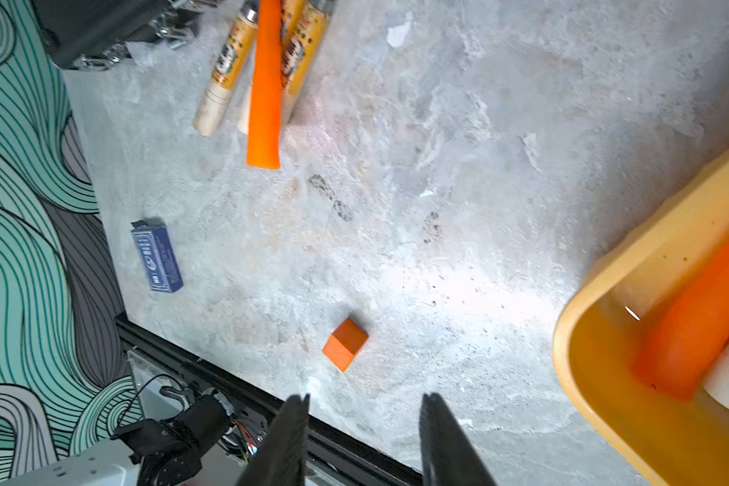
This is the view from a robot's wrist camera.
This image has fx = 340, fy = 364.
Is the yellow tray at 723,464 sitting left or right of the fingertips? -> right
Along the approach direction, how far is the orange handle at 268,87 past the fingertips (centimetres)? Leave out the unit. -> 22.9
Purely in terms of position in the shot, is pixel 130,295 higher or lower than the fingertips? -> higher
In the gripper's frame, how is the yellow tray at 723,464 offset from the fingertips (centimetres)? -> 20.5 right, 11.4 down, 5.3 forward
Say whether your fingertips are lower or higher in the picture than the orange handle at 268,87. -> lower
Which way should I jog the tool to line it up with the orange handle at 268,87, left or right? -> left
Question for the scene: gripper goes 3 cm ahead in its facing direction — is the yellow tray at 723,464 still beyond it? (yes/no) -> yes
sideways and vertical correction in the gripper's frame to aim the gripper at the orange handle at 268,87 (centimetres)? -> 7.5 left, 5.1 up
